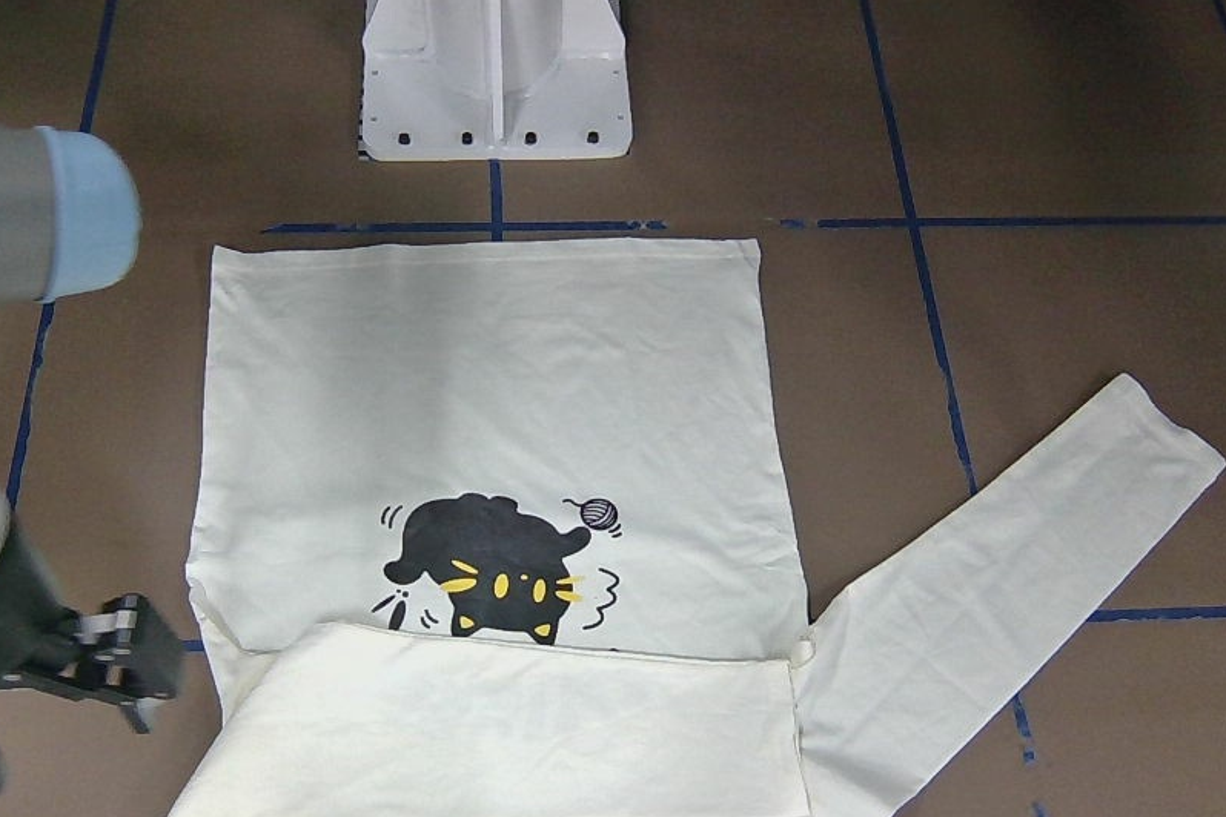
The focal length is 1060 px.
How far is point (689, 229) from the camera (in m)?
1.012
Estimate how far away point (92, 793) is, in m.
0.772
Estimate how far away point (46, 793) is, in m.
0.770
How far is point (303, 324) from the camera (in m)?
0.937
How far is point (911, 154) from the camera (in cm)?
106.2
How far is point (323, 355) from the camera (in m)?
0.925
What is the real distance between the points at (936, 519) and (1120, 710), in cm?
20.2
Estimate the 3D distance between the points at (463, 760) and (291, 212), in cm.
53.8
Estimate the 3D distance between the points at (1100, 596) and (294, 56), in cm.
91.2
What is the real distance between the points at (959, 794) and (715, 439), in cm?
34.1
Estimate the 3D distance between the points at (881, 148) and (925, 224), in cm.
10.3
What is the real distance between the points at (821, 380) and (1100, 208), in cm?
36.3
